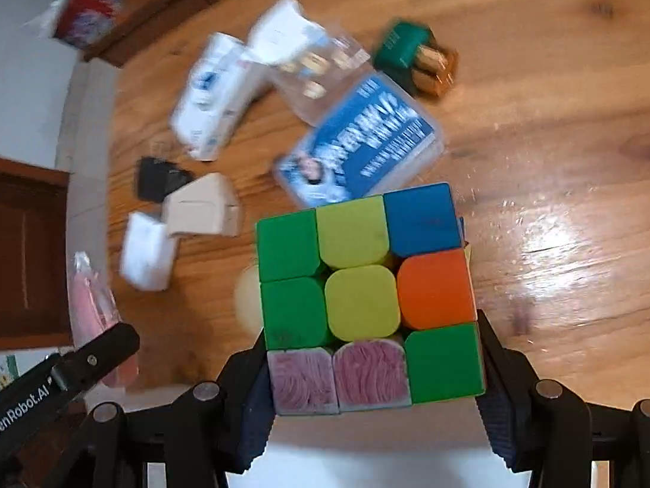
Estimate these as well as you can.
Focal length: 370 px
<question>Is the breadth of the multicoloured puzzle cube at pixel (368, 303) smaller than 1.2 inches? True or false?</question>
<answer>false</answer>
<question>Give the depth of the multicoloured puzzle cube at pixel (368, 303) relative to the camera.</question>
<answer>approximately 3.6 inches</answer>
